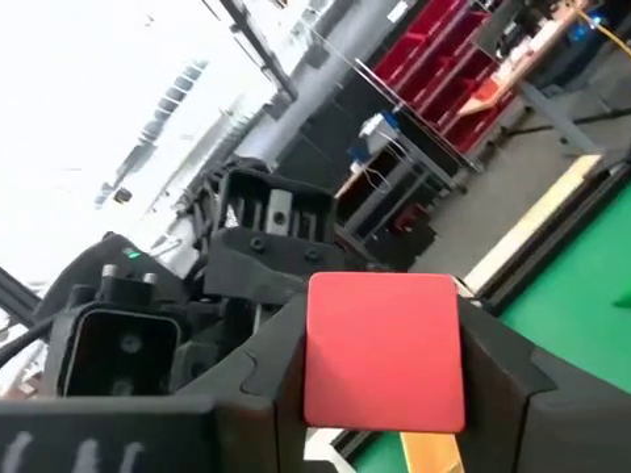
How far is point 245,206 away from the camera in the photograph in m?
0.213

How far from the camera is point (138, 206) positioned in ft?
13.367

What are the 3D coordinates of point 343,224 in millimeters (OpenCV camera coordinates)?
(257, -113, 3868)

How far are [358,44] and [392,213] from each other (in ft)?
4.994

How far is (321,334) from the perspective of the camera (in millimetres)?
82

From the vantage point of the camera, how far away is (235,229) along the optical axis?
0.608 ft

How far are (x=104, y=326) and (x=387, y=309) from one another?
0.485 feet

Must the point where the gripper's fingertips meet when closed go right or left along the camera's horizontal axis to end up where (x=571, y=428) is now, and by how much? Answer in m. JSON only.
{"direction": "right", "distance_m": 0.018}

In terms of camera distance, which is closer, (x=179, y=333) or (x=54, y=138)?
(x=179, y=333)

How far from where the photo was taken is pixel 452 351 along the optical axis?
0.080 metres

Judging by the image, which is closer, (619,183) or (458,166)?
(619,183)

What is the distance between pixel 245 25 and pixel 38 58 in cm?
146.7

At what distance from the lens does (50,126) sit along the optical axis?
11.527 ft

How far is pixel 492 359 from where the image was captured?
0.069 meters

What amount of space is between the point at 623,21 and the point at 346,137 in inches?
85.03

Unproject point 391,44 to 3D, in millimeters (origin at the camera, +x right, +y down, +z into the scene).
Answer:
(641, -1630, 3589)

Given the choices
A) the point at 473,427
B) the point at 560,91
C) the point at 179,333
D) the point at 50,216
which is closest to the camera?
the point at 473,427

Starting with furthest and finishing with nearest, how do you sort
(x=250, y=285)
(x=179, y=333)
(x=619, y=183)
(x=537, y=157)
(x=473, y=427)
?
(x=537, y=157) → (x=619, y=183) → (x=179, y=333) → (x=250, y=285) → (x=473, y=427)

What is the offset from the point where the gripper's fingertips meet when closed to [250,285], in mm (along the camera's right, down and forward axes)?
(-38, 0, 57)

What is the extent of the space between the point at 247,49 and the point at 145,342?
12.496 ft

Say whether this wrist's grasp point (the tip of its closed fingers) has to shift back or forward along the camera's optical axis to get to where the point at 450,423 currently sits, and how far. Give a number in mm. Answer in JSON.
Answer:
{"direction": "back", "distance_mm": 33}

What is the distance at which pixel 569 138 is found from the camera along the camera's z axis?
2294mm

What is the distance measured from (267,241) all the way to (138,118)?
4142 mm

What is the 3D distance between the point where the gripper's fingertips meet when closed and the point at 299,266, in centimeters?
8.3

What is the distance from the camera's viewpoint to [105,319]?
185mm

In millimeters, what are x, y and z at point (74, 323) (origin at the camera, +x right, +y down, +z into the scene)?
(-101, 36, 179)

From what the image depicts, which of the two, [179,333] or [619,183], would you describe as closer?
[179,333]
